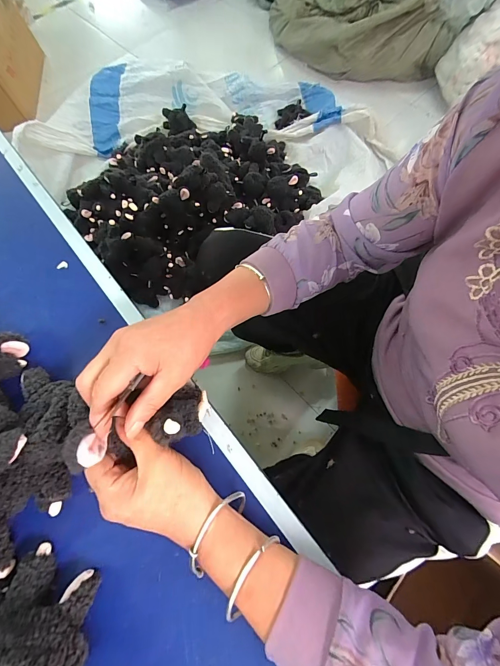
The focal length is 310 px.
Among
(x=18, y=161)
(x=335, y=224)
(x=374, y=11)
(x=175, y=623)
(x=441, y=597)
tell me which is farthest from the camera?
(x=374, y=11)

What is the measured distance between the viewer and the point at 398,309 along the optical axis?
45.3 cm

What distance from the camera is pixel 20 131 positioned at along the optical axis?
1001mm

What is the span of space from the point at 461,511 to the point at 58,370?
0.52 metres

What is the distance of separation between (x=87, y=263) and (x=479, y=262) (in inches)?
17.26

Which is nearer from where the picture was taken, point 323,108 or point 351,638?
point 351,638

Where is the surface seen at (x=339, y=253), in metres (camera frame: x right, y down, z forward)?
(0.112, -0.102, 0.379)

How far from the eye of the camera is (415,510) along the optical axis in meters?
0.41

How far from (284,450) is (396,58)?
1.47 m

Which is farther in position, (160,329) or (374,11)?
(374,11)

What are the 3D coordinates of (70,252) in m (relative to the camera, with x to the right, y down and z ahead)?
(-0.249, -0.114, 0.424)

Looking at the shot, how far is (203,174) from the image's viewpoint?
837 millimetres

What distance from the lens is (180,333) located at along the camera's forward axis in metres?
0.28

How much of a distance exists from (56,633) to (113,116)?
1.45 metres

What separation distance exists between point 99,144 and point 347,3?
1.07m

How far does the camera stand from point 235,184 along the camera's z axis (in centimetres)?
97.7

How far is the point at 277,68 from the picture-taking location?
4.010ft

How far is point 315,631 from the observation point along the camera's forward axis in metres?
0.24

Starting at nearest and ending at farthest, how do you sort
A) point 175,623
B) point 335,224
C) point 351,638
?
1. point 351,638
2. point 175,623
3. point 335,224

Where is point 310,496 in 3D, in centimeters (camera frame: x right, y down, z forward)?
(7.9, 21.1, 43.0)

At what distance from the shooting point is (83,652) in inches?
10.96

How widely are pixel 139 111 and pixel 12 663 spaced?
4.806 feet

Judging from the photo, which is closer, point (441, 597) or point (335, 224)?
point (335, 224)
